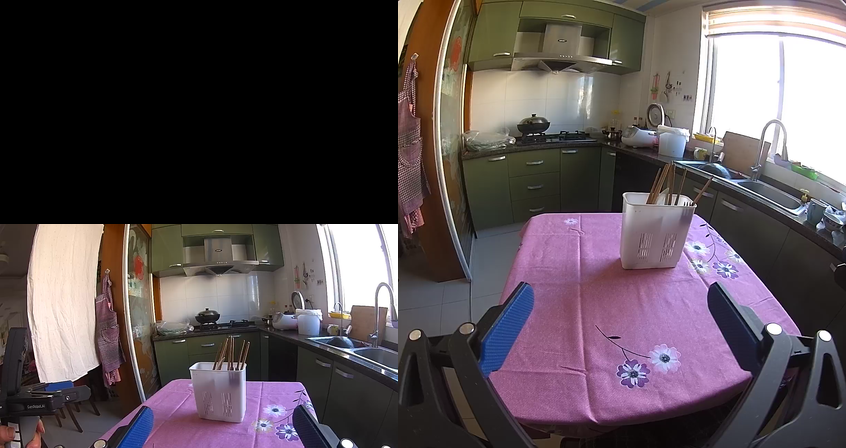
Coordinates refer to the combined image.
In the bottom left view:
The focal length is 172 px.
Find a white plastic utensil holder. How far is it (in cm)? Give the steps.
Pixel: (220, 392)
Edge pixels: (193, 392), (245, 392)
Span in the image = 245 - 193 = 52 px
True span ≈ 14.1 cm
Depth = focal length × true span / span in the image = 172 × 14.1 / 52 = 46.6 cm
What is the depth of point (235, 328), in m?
2.010
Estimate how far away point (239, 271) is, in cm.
221.2
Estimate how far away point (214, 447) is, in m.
0.368
